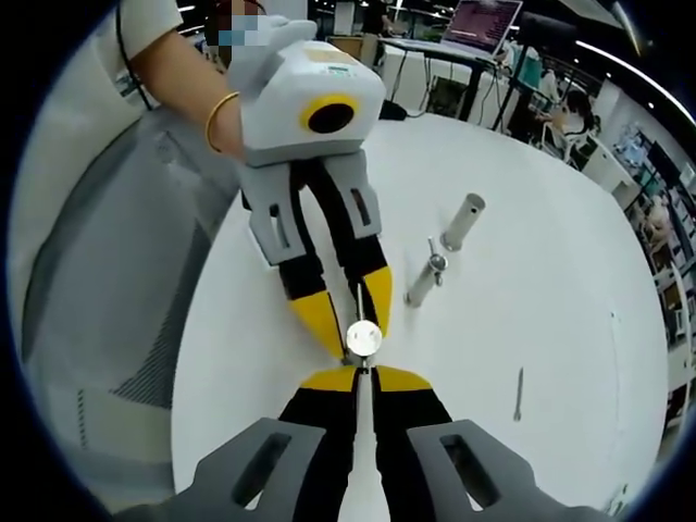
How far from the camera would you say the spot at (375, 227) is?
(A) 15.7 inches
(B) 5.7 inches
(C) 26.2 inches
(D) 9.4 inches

(B)

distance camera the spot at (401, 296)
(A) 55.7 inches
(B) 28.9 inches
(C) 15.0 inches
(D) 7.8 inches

(D)

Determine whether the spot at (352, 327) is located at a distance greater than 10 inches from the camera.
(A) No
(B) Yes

(A)

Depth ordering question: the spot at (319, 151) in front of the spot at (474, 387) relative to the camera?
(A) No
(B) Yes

(B)

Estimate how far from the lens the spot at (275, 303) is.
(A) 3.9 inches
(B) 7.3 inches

(B)

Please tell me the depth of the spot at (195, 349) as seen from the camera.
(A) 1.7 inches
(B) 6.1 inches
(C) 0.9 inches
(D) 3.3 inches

(B)

